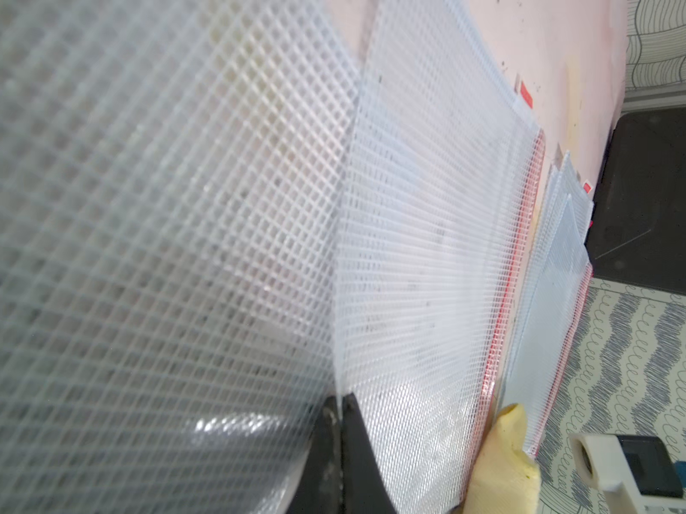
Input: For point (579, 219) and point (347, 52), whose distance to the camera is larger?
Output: My answer is point (579, 219).
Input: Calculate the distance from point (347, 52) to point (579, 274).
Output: Around 47.2 cm, point to point.
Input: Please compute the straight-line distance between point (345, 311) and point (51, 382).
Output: Looks like 6.5 cm.
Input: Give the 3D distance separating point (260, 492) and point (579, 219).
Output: Around 41.7 cm.
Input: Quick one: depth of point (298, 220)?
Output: It's about 7.1 cm away.
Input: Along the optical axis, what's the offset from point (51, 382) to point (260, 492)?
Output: By about 3.4 cm.
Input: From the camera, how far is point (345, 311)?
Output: 9.0 cm.
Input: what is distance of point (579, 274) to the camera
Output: The camera is 40.4 cm from point (579, 274).
